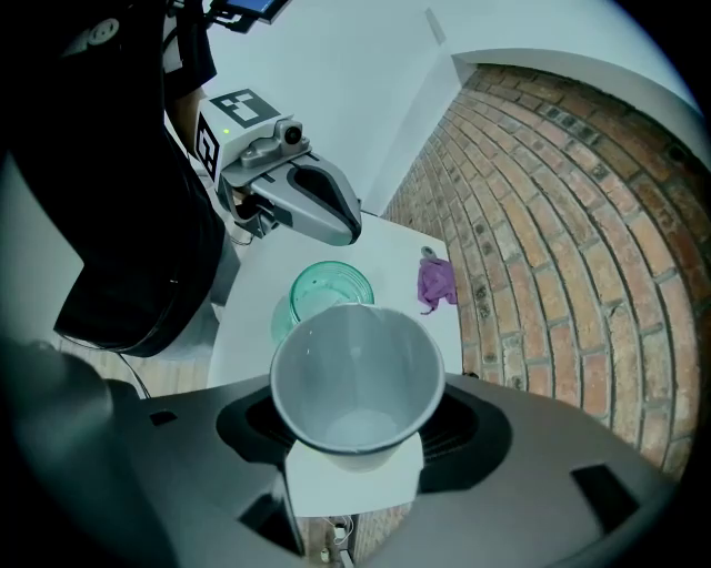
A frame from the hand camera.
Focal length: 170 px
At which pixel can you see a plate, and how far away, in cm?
This photo doesn't show any plate.

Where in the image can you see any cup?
x=357, y=377

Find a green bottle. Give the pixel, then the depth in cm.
I can't find the green bottle in this picture.

